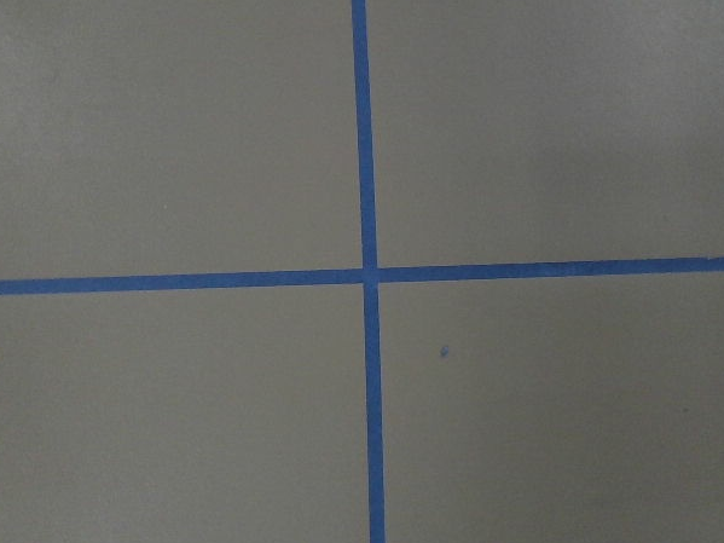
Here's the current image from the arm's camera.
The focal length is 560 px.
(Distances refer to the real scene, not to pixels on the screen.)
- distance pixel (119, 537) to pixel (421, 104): 0.350 m
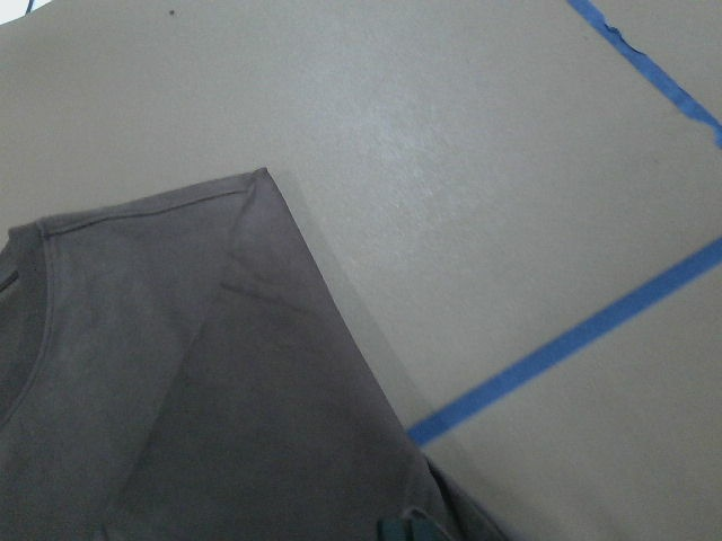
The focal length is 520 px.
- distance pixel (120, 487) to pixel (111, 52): 0.291 m
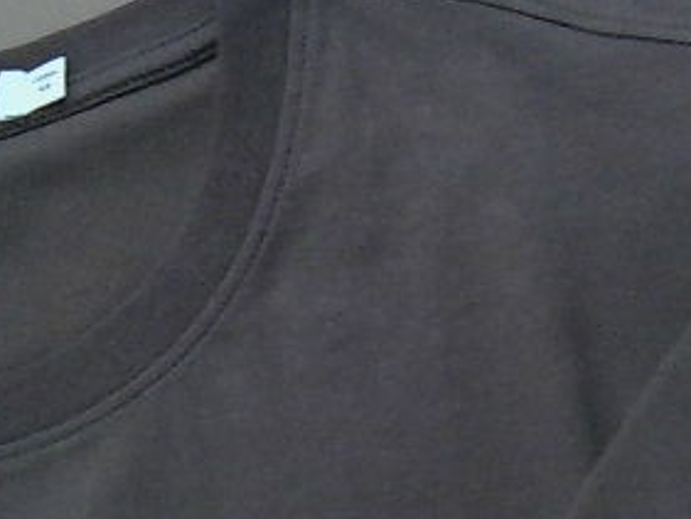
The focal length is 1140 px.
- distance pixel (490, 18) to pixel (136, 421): 0.123 m
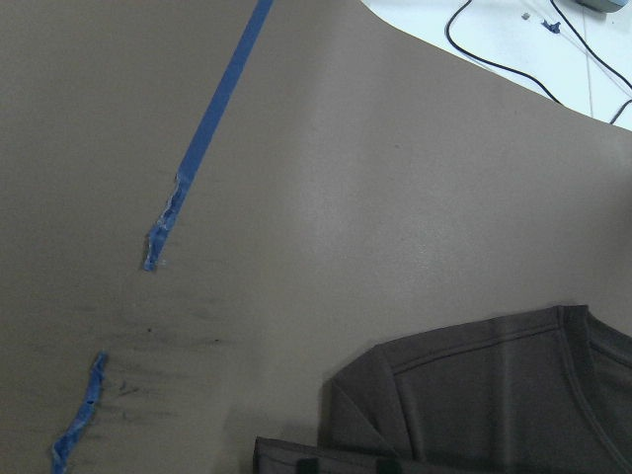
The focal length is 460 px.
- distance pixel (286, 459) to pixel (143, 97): 0.216 m
